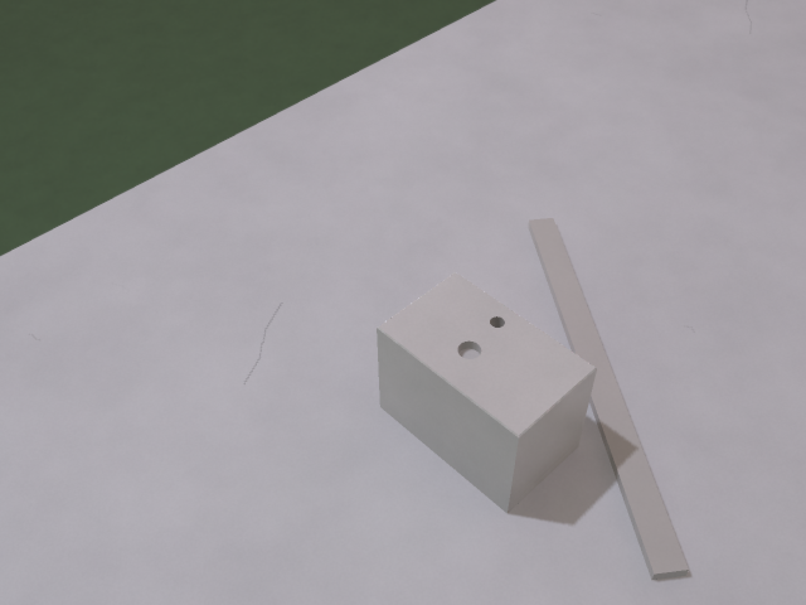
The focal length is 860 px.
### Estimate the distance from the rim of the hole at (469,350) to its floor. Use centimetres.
0.4 centimetres

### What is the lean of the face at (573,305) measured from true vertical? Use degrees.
90°

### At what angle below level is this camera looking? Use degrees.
46°

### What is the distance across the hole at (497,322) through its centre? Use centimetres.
0.5 centimetres

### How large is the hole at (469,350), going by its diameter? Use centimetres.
0.8 centimetres

